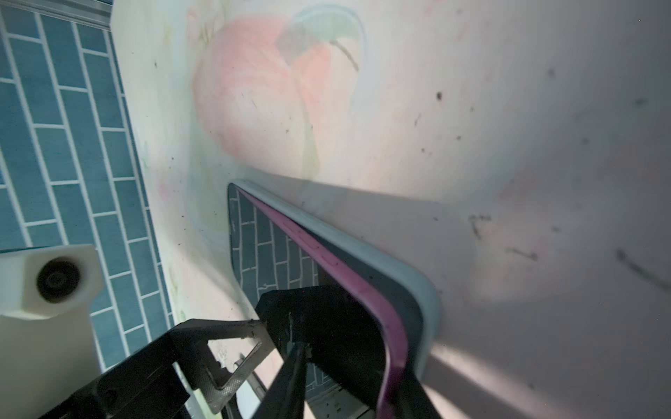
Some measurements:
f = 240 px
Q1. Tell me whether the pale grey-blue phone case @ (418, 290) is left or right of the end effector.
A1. right

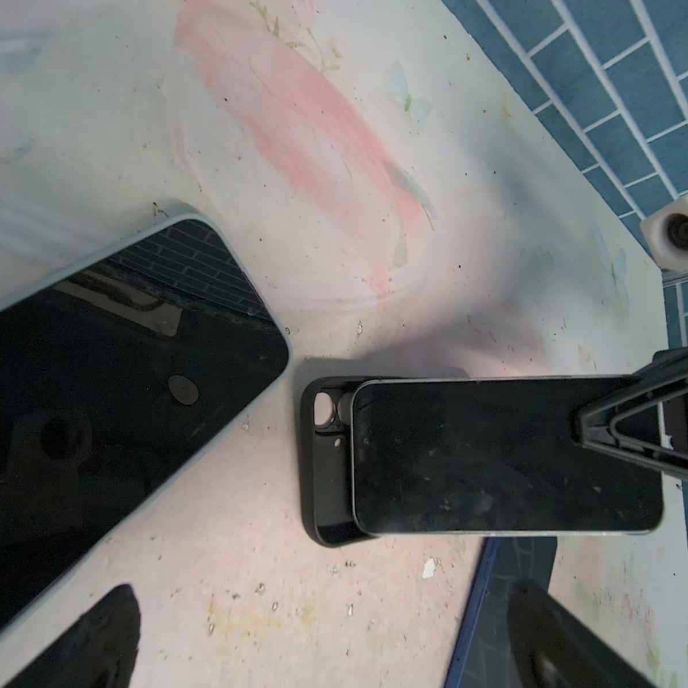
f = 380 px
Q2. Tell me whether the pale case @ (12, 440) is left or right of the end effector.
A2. left

